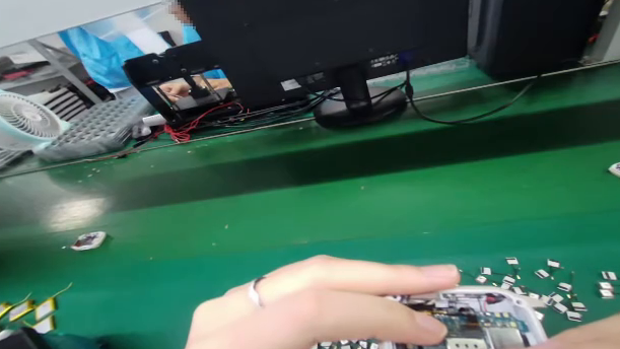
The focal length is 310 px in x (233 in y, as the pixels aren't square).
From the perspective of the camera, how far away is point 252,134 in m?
0.693

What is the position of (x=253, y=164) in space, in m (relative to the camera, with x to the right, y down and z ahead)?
(-0.113, -0.029, 0.631)

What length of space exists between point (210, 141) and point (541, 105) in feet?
2.156

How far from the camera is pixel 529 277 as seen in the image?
1.032ft

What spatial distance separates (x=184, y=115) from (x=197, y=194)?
11.06 inches

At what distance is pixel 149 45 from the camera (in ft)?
3.929

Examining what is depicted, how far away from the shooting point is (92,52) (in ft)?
3.819

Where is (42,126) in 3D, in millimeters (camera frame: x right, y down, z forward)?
(-764, -181, 897)

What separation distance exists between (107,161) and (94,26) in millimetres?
808

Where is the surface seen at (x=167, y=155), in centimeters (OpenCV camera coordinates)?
(-32.6, -5.7, 72.0)

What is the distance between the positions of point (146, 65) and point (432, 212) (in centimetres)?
66.5

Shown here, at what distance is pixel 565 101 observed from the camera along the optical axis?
51.2 centimetres

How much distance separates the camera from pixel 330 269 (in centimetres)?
10.1

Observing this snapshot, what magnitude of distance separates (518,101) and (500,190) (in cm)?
26.2

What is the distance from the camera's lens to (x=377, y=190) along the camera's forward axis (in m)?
0.462

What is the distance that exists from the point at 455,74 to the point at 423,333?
69.8 cm

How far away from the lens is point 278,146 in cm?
64.5

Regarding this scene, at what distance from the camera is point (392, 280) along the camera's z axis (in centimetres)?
9.9
